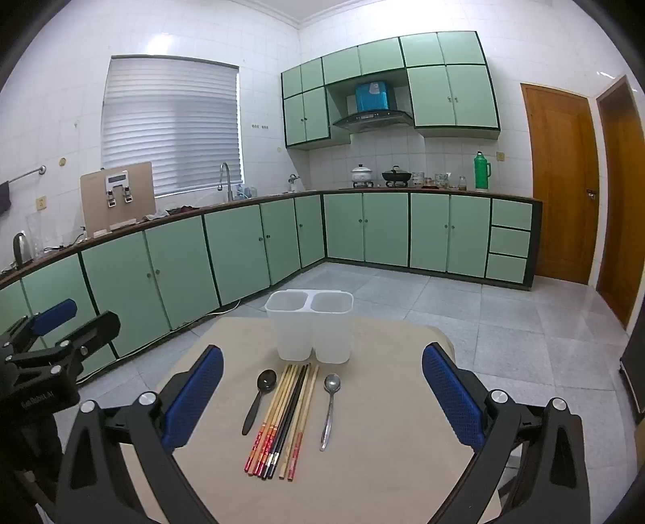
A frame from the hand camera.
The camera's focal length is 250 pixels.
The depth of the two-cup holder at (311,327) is 413 millimeters.
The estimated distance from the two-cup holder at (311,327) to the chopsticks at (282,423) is 169 millimeters.
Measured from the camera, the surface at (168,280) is 1328 millimeters away.
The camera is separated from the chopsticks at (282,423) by 309 millimeters.
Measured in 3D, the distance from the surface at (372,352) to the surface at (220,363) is 395 millimeters.
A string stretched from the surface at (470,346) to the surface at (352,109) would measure 2704 millimeters.
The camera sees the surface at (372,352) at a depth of 458 millimeters.
